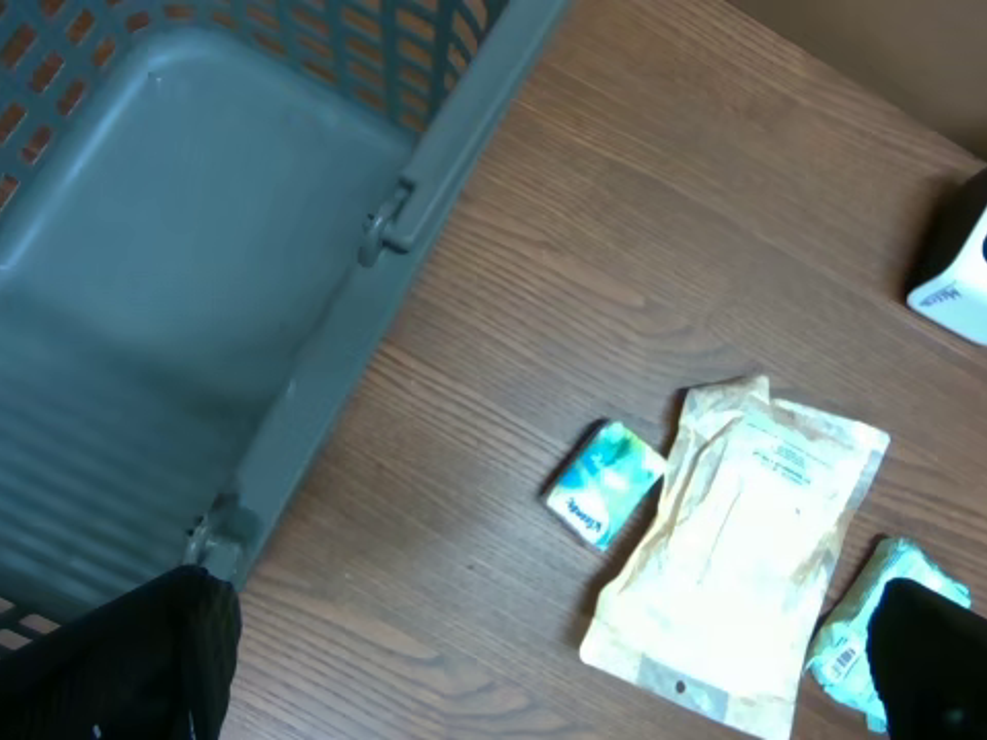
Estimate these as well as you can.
Operator: When packing items in order from the camera's right side to its left side, would the gripper be packed after the small teal packet @ (613,471)?
Robot: yes
Operator: If someone viewed this photo upside down, would the beige pouch look lower than the small teal packet @ (613,471) to them?
Robot: no
Operator: Splitting the image down the middle, would the left piece hold less or more of the beige pouch than the right piece?
Robot: less
Operator: If this photo were flipped top-to-bottom, on which side would the beige pouch appear, right or left?
Robot: right
